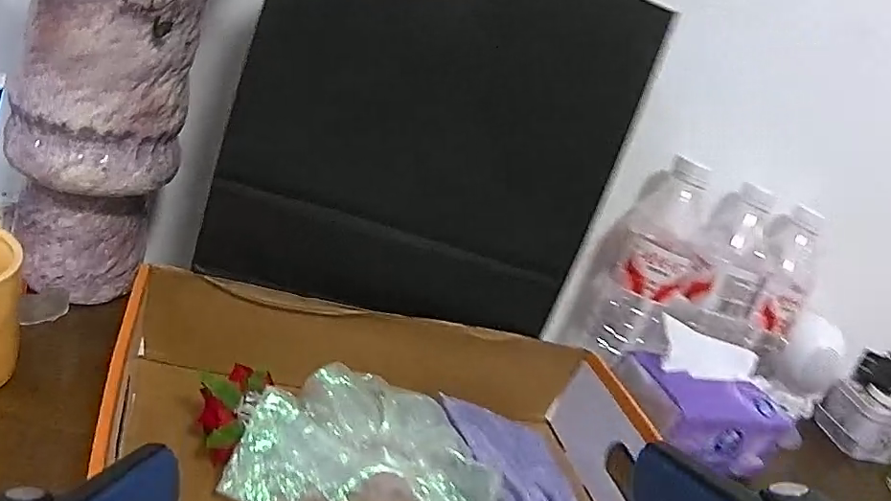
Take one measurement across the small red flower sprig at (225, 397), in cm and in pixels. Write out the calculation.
True size ≈ 5.1 cm
Edges: (201, 441), (244, 365)
Size in pixels = √((244 − 201)² + (441 − 365)²) = 87 px
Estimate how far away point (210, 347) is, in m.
0.455
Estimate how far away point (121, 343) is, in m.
0.340
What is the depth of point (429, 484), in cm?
38.4
